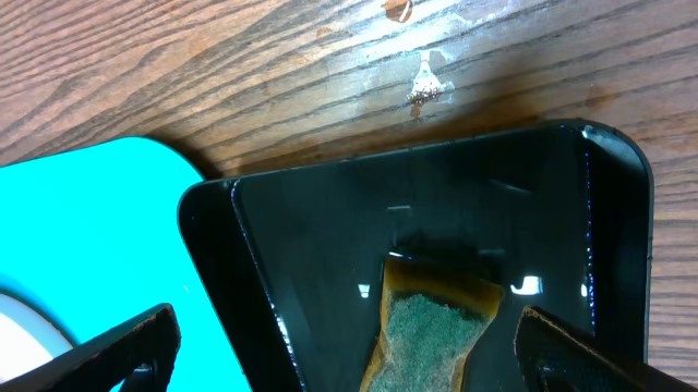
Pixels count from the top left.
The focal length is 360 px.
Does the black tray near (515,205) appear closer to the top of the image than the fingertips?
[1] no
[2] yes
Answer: 2
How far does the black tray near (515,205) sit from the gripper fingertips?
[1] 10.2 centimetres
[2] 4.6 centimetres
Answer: 1
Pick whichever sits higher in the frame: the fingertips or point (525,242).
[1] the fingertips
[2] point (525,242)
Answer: 2
